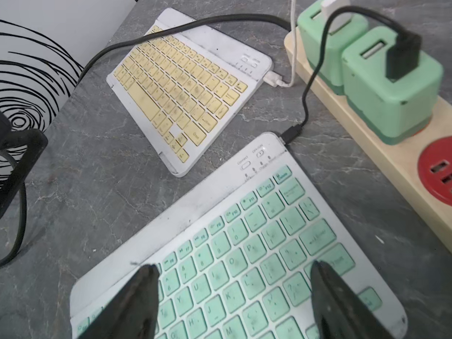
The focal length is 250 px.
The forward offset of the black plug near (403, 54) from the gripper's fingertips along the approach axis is 4.0cm.
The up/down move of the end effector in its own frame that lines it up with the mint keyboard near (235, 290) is 8.3cm down.
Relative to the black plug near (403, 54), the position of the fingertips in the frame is lower.
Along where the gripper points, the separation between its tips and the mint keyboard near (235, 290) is 4.8cm.
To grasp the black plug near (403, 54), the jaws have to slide right.
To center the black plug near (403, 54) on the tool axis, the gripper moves 6.7cm right and 7.1cm up.
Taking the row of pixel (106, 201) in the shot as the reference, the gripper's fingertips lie below it.
